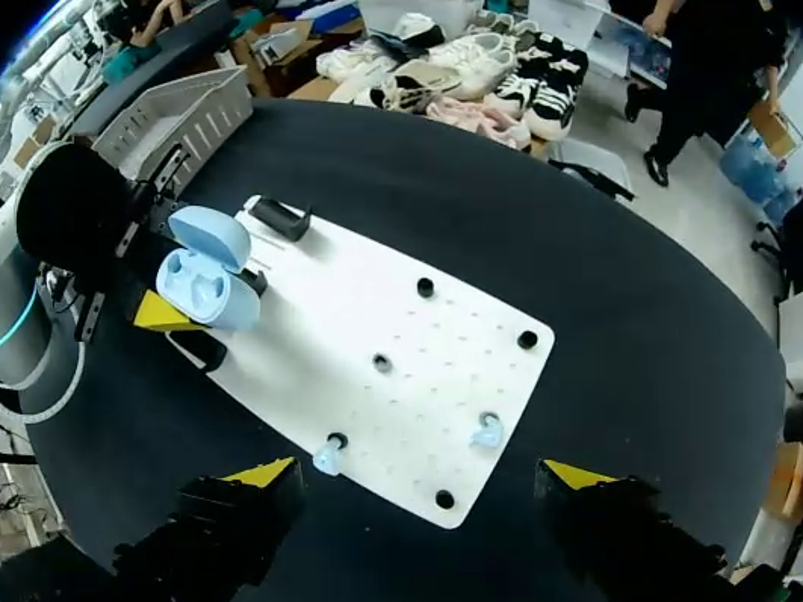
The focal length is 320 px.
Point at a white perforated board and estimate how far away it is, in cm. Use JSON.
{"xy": [341, 303], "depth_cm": 22.7}
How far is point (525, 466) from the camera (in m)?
0.205
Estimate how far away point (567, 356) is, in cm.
22.3
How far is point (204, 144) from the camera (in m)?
0.268
